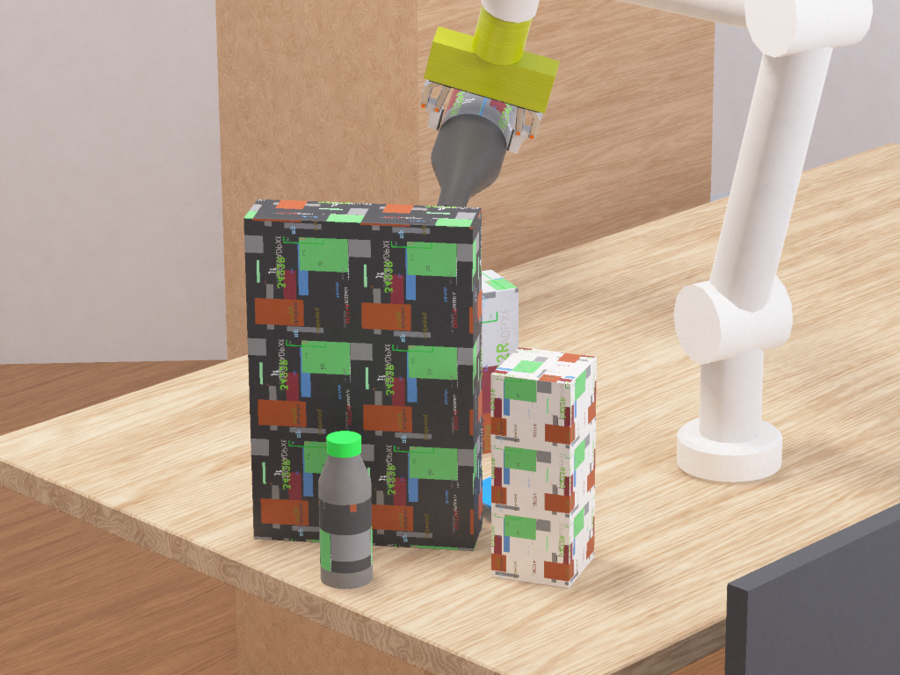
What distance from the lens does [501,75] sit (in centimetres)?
304.9

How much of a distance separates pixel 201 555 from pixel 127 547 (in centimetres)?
215.8

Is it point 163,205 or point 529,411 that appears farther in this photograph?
point 163,205

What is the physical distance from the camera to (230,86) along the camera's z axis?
3.998m

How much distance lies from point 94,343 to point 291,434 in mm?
3040

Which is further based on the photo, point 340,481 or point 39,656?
point 39,656

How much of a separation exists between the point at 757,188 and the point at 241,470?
1.875ft

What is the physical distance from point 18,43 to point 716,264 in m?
2.917

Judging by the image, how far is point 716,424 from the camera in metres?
2.773

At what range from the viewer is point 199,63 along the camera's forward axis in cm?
542.7

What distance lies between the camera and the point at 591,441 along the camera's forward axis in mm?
2562

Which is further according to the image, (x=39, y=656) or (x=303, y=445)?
(x=39, y=656)

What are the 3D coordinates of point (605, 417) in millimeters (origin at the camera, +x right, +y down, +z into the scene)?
(156, 81, 2936)

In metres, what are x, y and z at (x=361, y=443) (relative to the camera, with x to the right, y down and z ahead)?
(-0.079, 0.095, 2.605)

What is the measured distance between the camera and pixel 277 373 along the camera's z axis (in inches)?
102.16

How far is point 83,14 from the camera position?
5.387 meters

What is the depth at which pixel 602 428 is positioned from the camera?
9.543 feet
